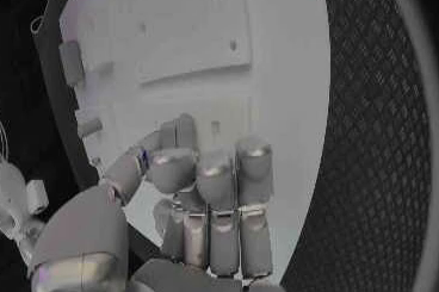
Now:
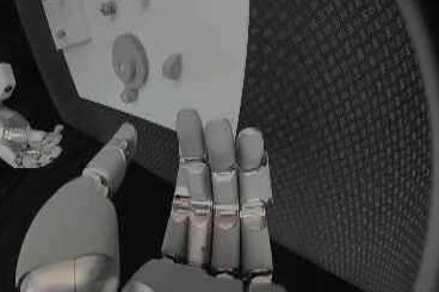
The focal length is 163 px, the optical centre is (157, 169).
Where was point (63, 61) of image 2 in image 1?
[95, 171]
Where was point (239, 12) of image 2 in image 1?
[289, 229]
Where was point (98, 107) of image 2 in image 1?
[130, 226]
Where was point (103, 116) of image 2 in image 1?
[134, 234]
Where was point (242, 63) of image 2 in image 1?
[283, 262]
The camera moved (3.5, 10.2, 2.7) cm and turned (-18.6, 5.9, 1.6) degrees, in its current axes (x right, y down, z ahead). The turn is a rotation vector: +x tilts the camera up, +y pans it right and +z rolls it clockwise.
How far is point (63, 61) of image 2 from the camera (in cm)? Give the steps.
Same point in image 1: (95, 171)
Lens distortion: too large to triangulate
Depth by eye ≈ 33.3 cm
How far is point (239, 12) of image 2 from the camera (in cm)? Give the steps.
Same point in image 1: (289, 229)
Lens distortion: too large to triangulate
Depth by eye ≈ 9.8 cm
